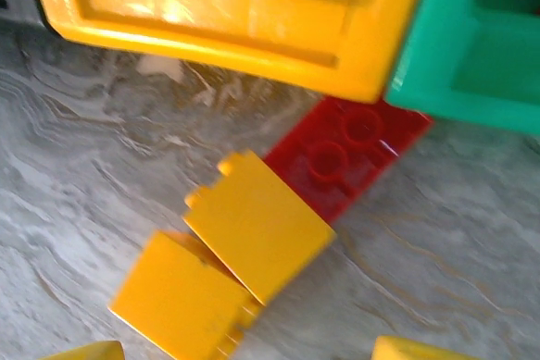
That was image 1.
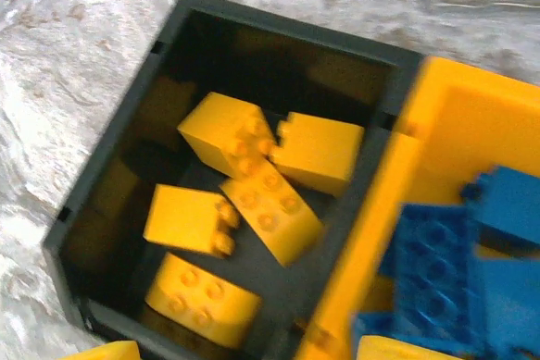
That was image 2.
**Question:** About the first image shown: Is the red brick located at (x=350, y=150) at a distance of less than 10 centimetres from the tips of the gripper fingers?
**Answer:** Yes.

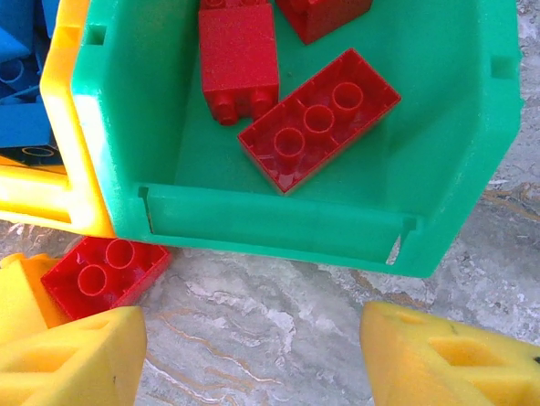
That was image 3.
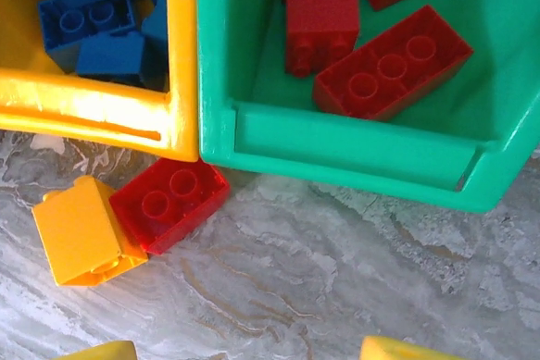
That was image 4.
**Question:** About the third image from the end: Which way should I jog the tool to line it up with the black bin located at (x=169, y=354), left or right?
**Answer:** Left.

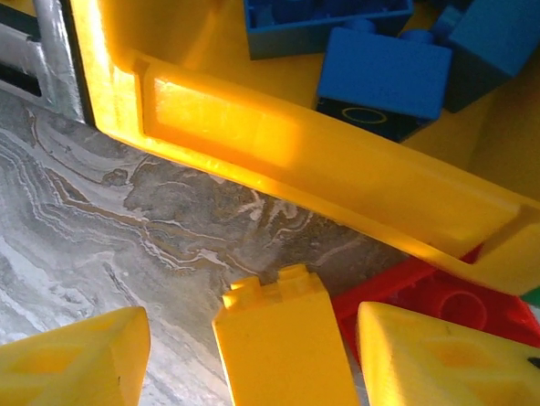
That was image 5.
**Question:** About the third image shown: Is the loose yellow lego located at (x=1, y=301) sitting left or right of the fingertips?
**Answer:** Left.

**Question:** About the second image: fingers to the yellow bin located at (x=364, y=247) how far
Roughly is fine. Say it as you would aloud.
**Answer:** Seven centimetres.

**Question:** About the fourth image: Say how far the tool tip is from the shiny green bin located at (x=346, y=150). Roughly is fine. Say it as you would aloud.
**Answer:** Eight centimetres.

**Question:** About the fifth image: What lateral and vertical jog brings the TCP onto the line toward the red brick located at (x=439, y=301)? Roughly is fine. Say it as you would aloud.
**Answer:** Right by five centimetres; up by zero centimetres.

